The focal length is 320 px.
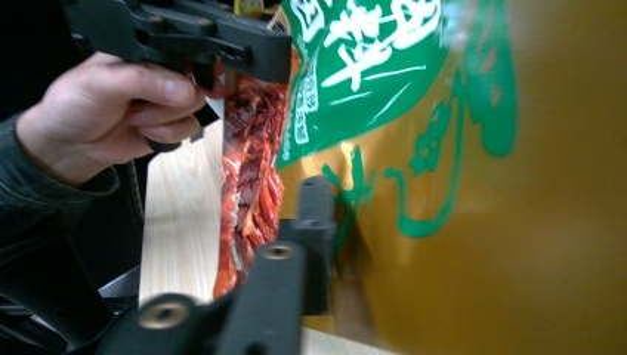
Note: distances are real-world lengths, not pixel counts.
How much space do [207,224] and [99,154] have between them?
0.11 m

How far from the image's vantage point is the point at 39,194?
0.23m

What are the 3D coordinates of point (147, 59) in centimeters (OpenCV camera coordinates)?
(-9.1, -6.5, 17.6)

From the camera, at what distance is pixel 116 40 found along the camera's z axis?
16.7 centimetres

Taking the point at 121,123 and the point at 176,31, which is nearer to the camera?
the point at 176,31

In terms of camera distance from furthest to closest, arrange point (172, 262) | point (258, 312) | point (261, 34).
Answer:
1. point (172, 262)
2. point (261, 34)
3. point (258, 312)

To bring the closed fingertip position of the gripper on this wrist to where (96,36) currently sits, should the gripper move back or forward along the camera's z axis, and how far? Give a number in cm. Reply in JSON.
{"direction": "forward", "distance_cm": 5.4}

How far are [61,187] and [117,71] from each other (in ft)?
0.38

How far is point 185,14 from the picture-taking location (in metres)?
0.17

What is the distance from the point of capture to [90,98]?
7.39 inches

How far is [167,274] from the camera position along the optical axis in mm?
272

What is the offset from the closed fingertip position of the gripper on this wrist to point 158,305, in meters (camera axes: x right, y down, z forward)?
(-0.035, 0.013, -0.058)

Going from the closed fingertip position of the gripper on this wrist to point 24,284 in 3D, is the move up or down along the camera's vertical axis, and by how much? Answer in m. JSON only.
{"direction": "down", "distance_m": 0.113}

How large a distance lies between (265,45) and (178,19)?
0.05 metres

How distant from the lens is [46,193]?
0.770 ft

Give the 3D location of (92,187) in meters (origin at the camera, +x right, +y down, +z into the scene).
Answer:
(-0.179, 0.007, 0.260)

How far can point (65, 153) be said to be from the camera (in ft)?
0.72

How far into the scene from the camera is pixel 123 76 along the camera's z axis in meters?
0.18

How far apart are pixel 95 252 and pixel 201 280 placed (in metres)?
1.02

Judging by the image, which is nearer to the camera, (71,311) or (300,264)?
(300,264)

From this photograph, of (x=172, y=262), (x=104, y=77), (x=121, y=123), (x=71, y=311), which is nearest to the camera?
(x=104, y=77)

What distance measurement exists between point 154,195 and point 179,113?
23.1 centimetres

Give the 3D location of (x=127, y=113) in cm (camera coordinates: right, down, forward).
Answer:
(-12.0, -4.3, 20.8)

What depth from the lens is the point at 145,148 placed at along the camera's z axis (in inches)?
9.28

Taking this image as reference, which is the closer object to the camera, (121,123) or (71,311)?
(121,123)

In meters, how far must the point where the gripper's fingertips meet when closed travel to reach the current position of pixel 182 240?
0.24

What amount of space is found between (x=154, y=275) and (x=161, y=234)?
0.186ft
